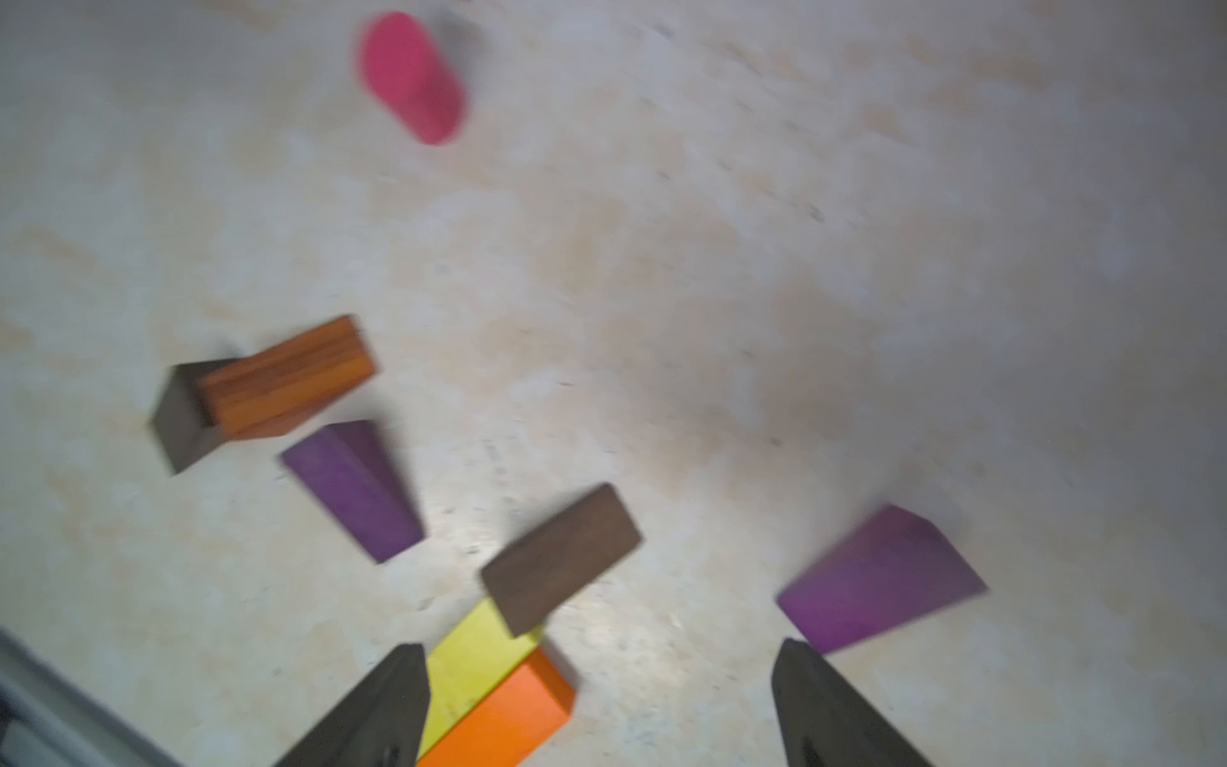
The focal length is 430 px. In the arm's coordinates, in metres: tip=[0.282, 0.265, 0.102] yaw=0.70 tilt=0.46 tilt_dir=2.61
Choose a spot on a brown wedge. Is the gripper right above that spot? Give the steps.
Brown wedge: pixel (561, 558)
Going straight down, the gripper lands at: (641, 531)
Offset right in the image ≈ -0.031 m
Offset up in the image ≈ -0.008 m
Image right, in the arm's axes = (cos(yaw), sin(yaw)) = (cos(0.70), sin(0.70)) = (0.765, 0.644)
Image up, in the arm's axes = (-sin(yaw), cos(yaw)) = (-0.644, 0.765)
Move = offset right · image right + offset up · image up = -0.031 · (0.765, 0.644) + (-0.008) · (-0.644, 0.765) = (-0.019, -0.026) m
Goal = tip + move = (0.282, 0.265) + (-0.019, -0.026) = (0.263, 0.239) m
Distance to move = √((-0.019)² + (-0.026)²) = 0.032 m
Lined up (within 0.02 m)? 0.032 ≥ 0.02, so no
